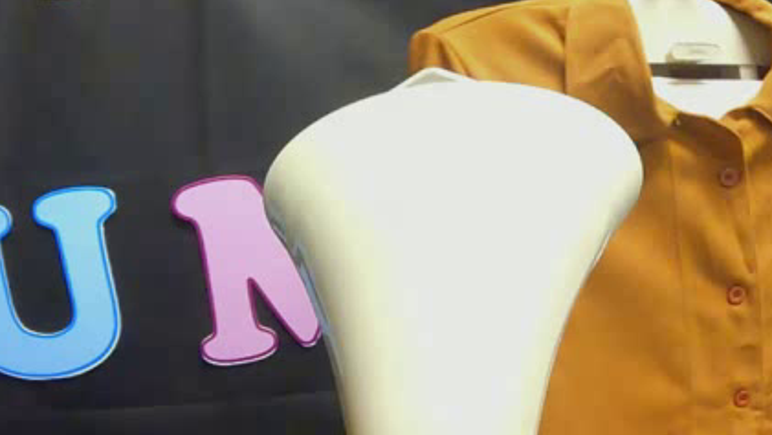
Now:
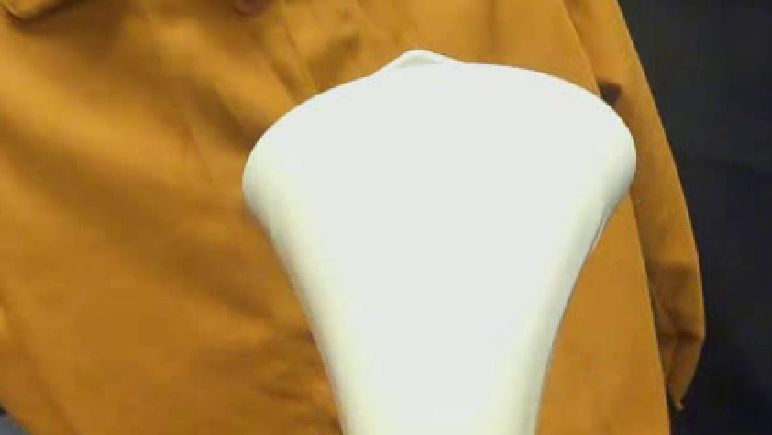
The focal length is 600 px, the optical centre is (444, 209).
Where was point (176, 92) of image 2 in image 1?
[676, 226]
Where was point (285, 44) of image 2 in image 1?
[741, 208]
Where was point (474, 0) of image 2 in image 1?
out of view
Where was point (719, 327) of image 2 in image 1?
out of view
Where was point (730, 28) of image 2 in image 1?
out of view
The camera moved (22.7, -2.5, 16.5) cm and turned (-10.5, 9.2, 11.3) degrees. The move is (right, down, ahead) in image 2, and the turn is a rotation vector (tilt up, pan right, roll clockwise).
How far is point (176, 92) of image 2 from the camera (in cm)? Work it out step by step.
Same point in image 1: (676, 226)
Lens distortion: too large to triangulate
Depth ≈ 27.2 cm
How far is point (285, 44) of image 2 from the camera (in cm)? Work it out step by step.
Same point in image 1: (741, 208)
Lens distortion: too large to triangulate
Depth ≈ 28.2 cm
